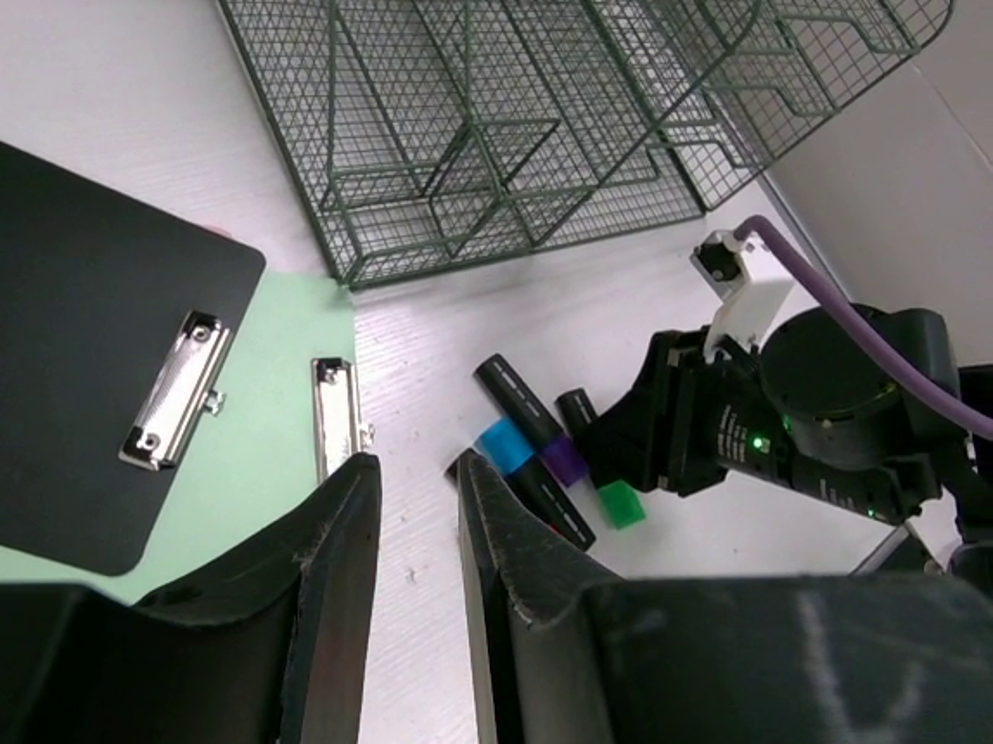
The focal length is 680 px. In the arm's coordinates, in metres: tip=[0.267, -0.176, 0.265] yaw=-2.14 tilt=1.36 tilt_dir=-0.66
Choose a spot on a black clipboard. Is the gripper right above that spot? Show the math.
Black clipboard: at (42, 288)
Going straight down, the gripper lands at: (249, 613)
Gap right in the picture ≈ -0.137 m
Gap up in the picture ≈ 0.168 m
Picture right, in the arm's axes = (cos(yaw), sin(yaw)) = (cos(-2.14), sin(-2.14)) = (-0.539, -0.842)
Picture up, in the arm's axes = (-sin(yaw), cos(yaw)) = (0.842, -0.539)
Move = gap right × picture right + gap up × picture up = -0.137 × (-0.539, -0.842) + 0.168 × (0.842, -0.539) = (0.215, 0.025) m
New position = tip + move = (0.267, -0.176) + (0.215, 0.025) = (0.482, -0.151) m
Distance to move = √(0.215² + 0.025²) = 0.216 m
Lined up (within 0.02 m)? 0.216 ≥ 0.02, so no
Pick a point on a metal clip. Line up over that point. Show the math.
Metal clip: at (184, 391)
Going straight down, the gripper lands at: (249, 613)
Gap right in the picture ≈ -0.052 m
Gap up in the picture ≈ 0.117 m
Picture right, in the arm's axes = (cos(yaw), sin(yaw)) = (cos(-2.14), sin(-2.14)) = (-0.539, -0.842)
Picture up, in the arm's axes = (-sin(yaw), cos(yaw)) = (0.842, -0.539)
Move = gap right × picture right + gap up × picture up = -0.052 × (-0.539, -0.842) + 0.117 × (0.842, -0.539) = (0.127, -0.019) m
New position = tip + move = (0.267, -0.176) + (0.127, -0.019) = (0.394, -0.195) m
Distance to move = √(0.127² + (-0.019)²) = 0.128 m
Lined up before moving (within 0.02 m)? 0.128 ≥ 0.02, so no
